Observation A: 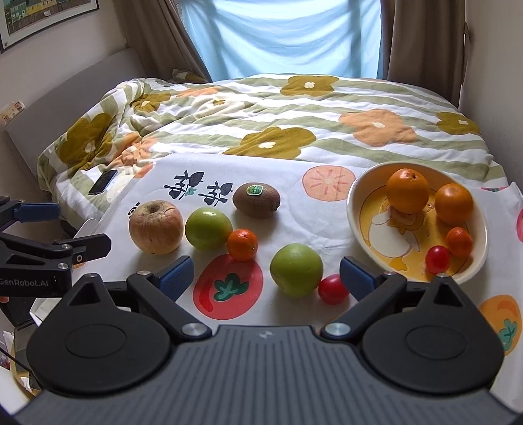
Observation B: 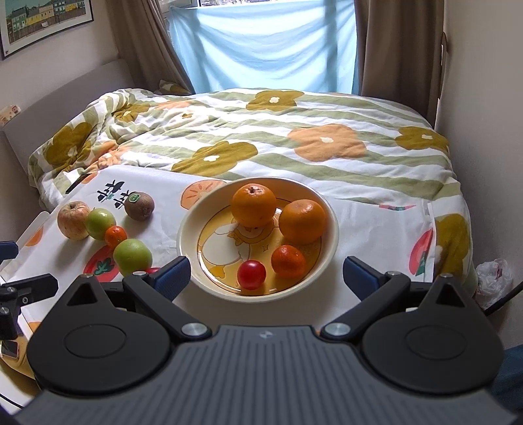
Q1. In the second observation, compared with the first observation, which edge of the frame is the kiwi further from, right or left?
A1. right

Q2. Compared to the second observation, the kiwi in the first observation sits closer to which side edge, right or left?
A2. right

